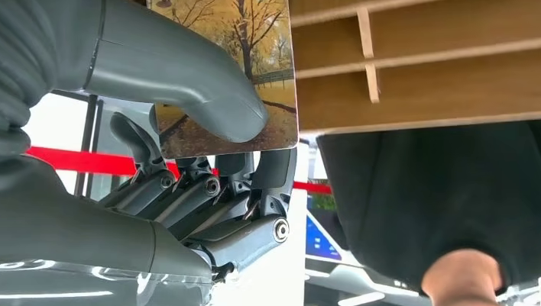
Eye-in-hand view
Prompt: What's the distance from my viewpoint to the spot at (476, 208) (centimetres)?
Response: 53.6 centimetres

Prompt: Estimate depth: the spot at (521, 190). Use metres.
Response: 0.532 metres

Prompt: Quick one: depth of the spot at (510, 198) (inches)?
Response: 21.0 inches

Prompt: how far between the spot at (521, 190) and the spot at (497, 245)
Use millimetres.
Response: 95 millimetres

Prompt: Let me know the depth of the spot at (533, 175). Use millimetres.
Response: 533 millimetres

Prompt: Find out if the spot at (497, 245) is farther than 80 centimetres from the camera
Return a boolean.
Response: false

